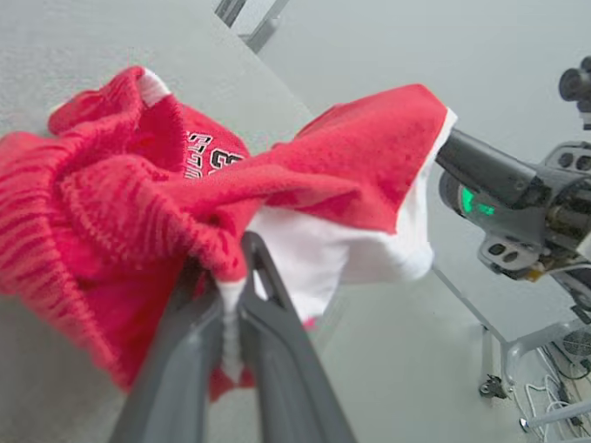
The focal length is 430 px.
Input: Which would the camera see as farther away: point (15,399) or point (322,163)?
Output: point (15,399)
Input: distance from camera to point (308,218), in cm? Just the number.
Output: 12.3
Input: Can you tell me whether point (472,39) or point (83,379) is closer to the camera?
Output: point (83,379)
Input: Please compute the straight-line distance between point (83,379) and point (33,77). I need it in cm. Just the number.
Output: 19.9
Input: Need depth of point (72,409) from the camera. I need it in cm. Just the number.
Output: 19.4
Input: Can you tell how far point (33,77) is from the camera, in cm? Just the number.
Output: 26.5
